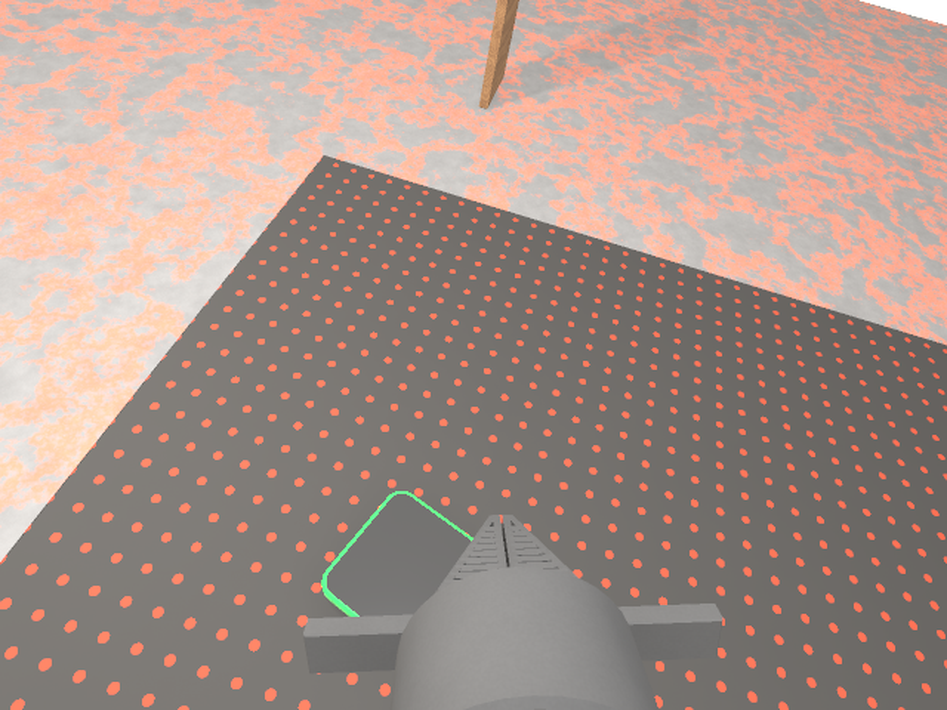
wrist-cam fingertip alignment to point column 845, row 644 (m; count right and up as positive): (0.200, -0.139)
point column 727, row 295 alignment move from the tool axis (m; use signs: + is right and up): (0.211, 0.004)
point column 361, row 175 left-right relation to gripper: left
